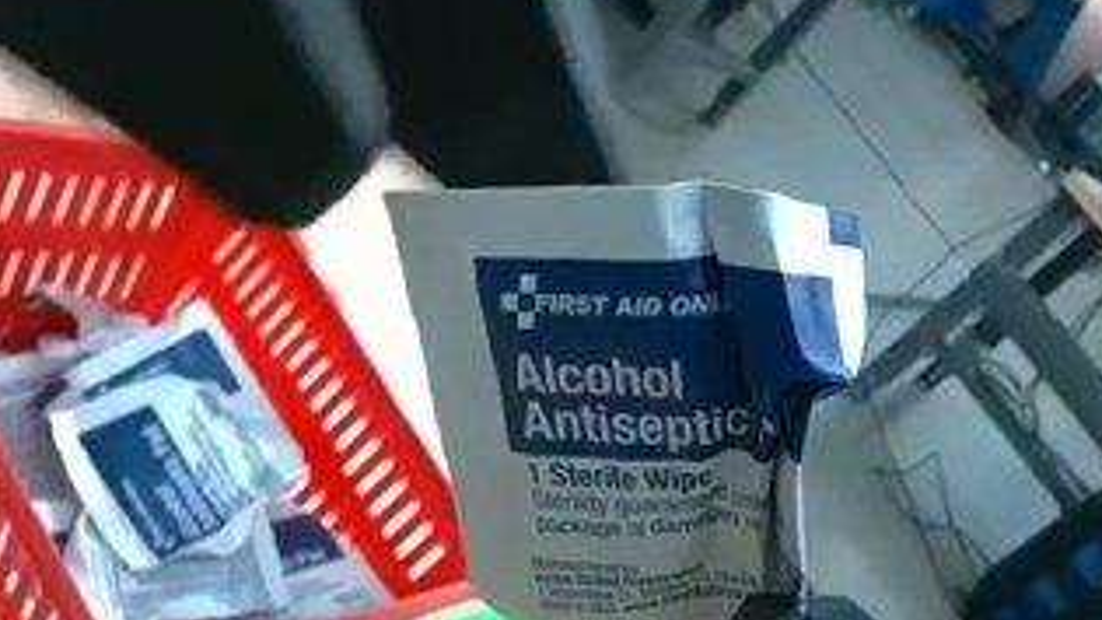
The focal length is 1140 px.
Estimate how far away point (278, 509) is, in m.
0.309
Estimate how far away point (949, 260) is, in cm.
411.4
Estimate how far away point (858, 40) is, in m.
4.914
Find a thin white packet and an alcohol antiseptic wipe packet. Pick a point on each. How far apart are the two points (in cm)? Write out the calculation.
Thin white packet: pixel (173, 474), depth ≈ 27.7 cm
Alcohol antiseptic wipe packet: pixel (638, 313), depth ≈ 9.7 cm
Difference in the image plane ≈ 12.7 cm
Depth difference = 27.7 - 9.7 = 18.0 cm
Total distance = √(difference in the image plane² + depth difference²) = √(12.7² + 18.0²) = 22.0 cm
